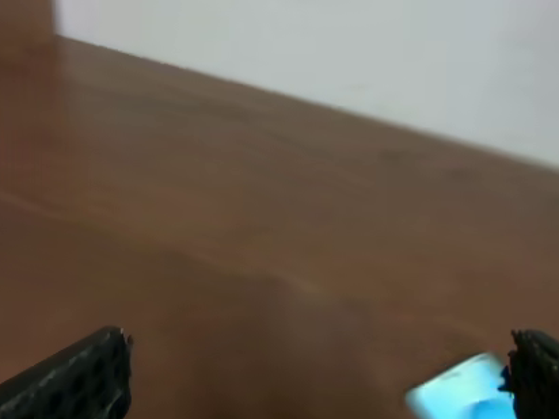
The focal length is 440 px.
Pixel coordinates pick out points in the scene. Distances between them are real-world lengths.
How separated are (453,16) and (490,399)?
16.94 inches

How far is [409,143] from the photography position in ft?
1.780

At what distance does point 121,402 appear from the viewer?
10.0 cm

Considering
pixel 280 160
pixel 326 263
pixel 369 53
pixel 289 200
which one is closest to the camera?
pixel 326 263

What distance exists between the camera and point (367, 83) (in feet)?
1.880

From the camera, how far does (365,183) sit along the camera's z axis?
1.480ft

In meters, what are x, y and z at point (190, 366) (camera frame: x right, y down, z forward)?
(-0.051, 0.091, 0.264)

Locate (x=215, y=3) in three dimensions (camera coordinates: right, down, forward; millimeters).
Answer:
(-84, -271, 581)

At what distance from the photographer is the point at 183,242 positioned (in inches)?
13.71

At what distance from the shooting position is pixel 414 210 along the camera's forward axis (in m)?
0.423

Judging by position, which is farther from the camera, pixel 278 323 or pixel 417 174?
pixel 417 174

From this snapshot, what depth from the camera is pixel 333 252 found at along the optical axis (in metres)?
0.358

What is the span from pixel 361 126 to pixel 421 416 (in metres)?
0.385

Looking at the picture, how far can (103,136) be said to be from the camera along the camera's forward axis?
0.462 meters

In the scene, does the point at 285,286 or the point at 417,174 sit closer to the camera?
the point at 285,286

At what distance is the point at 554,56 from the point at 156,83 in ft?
1.617

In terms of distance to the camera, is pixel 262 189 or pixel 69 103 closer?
pixel 262 189

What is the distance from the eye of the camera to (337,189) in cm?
43.7

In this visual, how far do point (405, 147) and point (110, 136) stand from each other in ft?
1.091

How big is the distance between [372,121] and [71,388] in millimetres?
547

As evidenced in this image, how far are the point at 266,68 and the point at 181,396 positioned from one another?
46.4 centimetres

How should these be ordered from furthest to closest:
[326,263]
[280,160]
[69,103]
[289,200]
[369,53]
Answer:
[369,53] → [69,103] → [280,160] → [289,200] → [326,263]

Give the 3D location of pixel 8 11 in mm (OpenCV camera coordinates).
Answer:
(-344, -253, 586)
